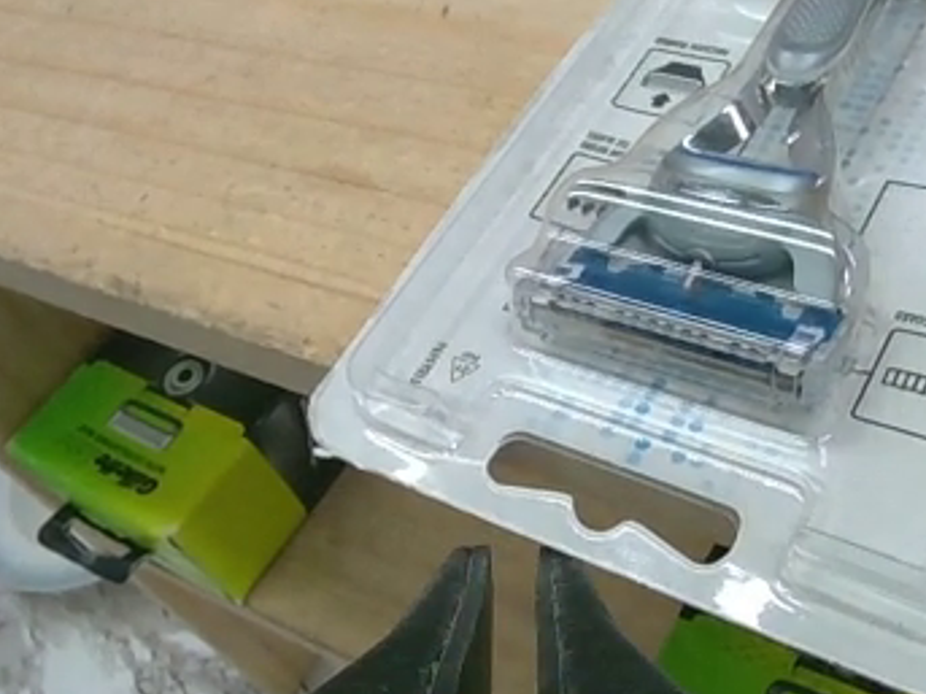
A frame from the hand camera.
If the image is split into two equal columns numbered 0 and 1 from the right, which holds the blue-card blister pack, column 0 or column 1? Answer: column 0
Suppose the picture is rotated 270 degrees counterclockwise. Is the blue-card blister pack then in the top or bottom half? Answer: bottom
The box at (176,460) sits toward which compass direction, east or west, if this photo was taken with the camera level and looking north? Answer: west
